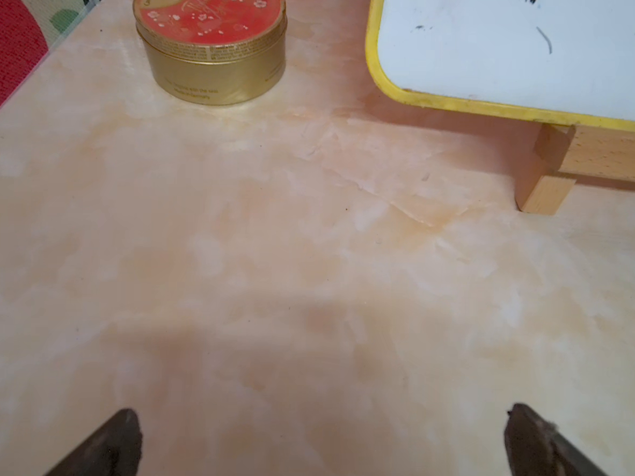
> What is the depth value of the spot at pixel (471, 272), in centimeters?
Roughly 18.4 centimeters.
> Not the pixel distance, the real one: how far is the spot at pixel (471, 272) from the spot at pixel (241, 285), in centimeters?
About 11.5 centimeters apart.
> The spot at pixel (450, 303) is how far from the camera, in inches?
Roughly 6.9 inches from the viewpoint.
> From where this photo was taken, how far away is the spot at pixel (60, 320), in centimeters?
15.7 centimeters.
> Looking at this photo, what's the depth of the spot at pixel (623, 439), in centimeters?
14.9 centimeters or so.
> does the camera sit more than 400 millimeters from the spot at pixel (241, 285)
No.
